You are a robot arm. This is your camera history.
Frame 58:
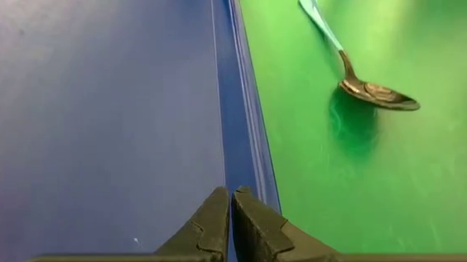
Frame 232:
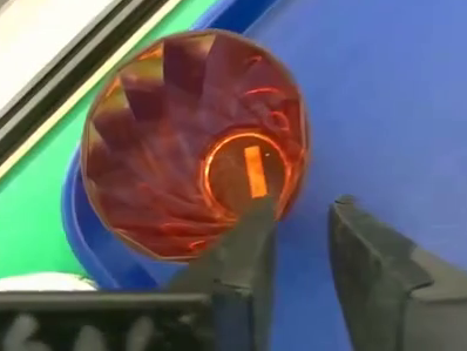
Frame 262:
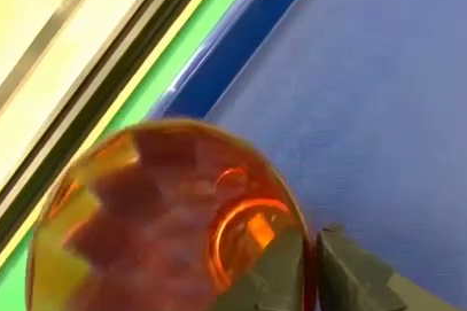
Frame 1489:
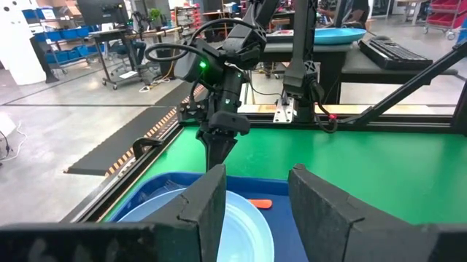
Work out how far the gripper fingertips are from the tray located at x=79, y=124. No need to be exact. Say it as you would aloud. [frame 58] five inches
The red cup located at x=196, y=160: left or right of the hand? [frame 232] left
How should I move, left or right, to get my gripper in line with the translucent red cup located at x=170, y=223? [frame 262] left
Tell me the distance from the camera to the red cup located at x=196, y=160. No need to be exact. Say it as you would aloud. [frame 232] seven inches
